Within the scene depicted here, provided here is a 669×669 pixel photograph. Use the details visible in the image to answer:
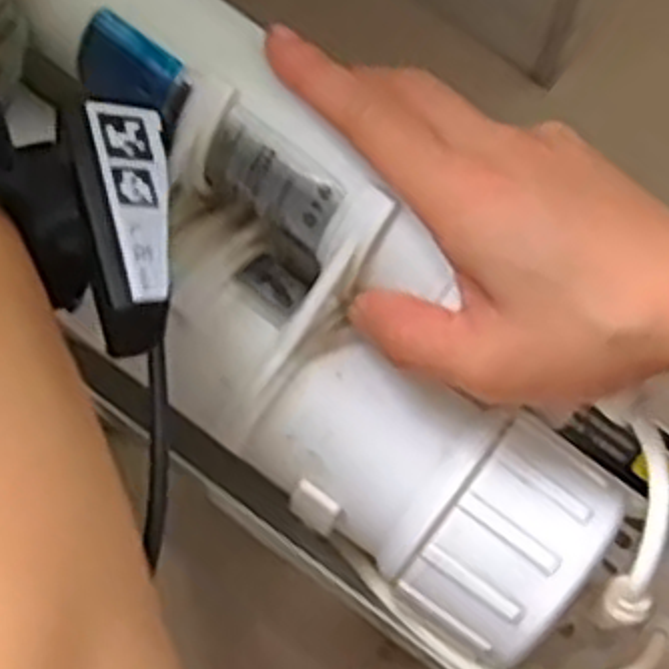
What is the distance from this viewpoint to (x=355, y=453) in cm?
36.3

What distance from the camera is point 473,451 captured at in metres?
0.361

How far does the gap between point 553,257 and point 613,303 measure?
0.020 metres

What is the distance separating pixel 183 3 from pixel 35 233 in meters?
0.105

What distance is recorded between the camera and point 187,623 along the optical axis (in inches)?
27.95

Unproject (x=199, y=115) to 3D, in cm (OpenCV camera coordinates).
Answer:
(-4.2, -6.7, 36.3)

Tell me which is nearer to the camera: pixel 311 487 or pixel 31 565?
pixel 31 565

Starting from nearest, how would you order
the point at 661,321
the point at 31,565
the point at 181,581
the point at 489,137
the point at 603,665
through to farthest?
the point at 31,565 → the point at 661,321 → the point at 489,137 → the point at 603,665 → the point at 181,581

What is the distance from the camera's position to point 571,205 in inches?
12.49

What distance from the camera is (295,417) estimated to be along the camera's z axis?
363 mm

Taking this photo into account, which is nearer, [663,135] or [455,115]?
[455,115]

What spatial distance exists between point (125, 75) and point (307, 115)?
63mm

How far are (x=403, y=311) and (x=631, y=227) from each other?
6.9cm

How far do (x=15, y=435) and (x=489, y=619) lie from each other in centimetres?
16.7

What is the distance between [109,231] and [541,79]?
22.79 inches

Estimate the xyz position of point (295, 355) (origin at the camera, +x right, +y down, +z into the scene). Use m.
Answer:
(-0.012, 0.007, 0.365)

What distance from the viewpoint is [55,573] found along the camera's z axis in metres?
0.231

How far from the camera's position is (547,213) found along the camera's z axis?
0.316 m

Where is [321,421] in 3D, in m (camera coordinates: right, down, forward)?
(-0.004, 0.027, 0.363)

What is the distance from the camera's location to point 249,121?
14.01 inches

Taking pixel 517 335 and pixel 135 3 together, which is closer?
pixel 517 335

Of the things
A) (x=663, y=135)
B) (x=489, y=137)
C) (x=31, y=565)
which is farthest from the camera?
(x=663, y=135)

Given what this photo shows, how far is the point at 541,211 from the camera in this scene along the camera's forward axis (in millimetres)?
316
